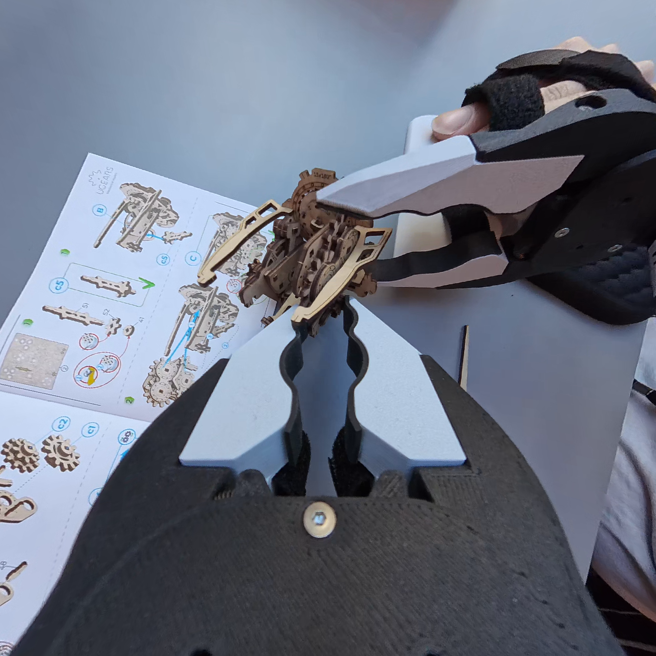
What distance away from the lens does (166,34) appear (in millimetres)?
199

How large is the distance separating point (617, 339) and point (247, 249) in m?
0.31

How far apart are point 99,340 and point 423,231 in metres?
0.21

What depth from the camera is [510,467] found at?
6.2cm

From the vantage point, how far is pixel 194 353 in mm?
172

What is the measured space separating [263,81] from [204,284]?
186mm

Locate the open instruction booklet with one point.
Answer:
(89, 319)

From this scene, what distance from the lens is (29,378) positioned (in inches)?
6.08

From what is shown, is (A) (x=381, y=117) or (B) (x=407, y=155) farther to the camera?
(A) (x=381, y=117)

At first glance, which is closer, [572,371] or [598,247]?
[598,247]

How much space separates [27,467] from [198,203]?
0.18 m

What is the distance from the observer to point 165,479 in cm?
6.0

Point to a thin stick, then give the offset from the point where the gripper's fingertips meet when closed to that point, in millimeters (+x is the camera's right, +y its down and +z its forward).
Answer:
(463,355), offset (101, 34, 51)

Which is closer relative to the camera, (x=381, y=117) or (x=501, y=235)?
(x=501, y=235)

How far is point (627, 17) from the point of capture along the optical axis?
294 mm

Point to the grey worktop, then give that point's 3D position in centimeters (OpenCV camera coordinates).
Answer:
(515,372), at (14.4, 3.5, 21.2)

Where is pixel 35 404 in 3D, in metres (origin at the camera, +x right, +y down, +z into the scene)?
(-0.163, 0.043, 0.153)

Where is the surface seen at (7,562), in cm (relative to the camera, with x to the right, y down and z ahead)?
(-16.3, 12.0, 14.0)

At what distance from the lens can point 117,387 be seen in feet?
0.53

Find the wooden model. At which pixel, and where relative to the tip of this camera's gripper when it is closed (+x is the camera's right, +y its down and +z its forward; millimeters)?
(312, 259), offset (-6, -15, -34)

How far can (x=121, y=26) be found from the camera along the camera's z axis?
0.636ft
